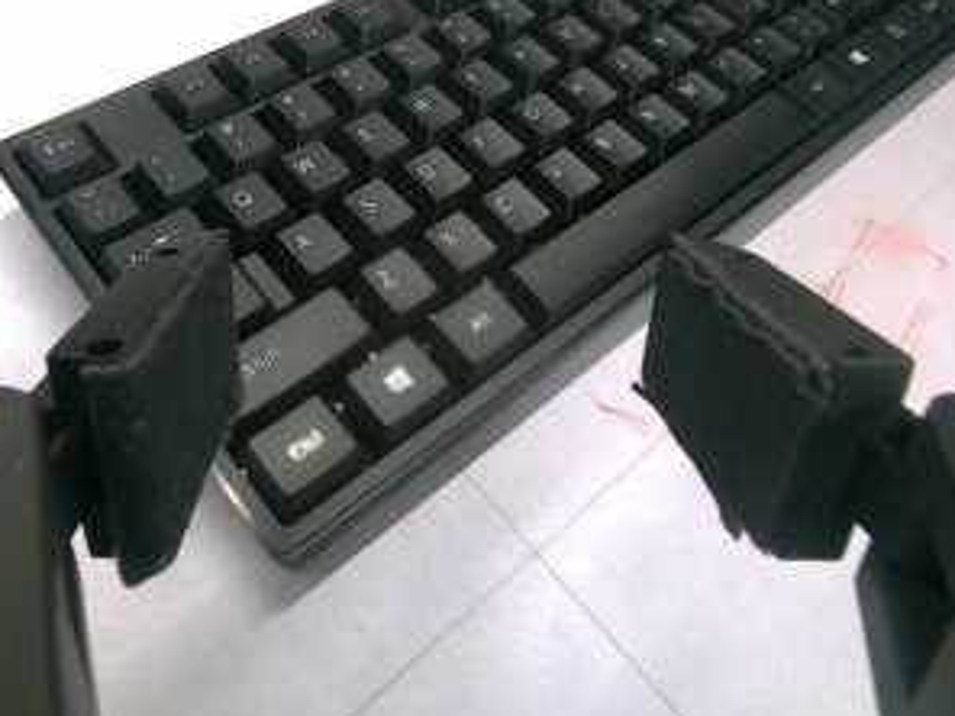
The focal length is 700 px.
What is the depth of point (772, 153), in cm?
19.4
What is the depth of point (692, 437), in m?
0.096
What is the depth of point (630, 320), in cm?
18.1
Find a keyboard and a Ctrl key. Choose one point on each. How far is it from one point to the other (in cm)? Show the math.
Keyboard: pixel (450, 146), depth ≈ 18.4 cm
Ctrl key: pixel (304, 456), depth ≈ 13.7 cm
Offset in the image plane ≈ 8.1 cm
Depth offset = 18.4 − 13.7 = 4.7 cm
Total distance = √(offset in the image plane² + depth offset²) = √(8.1² + 4.7²) = 9.4 cm
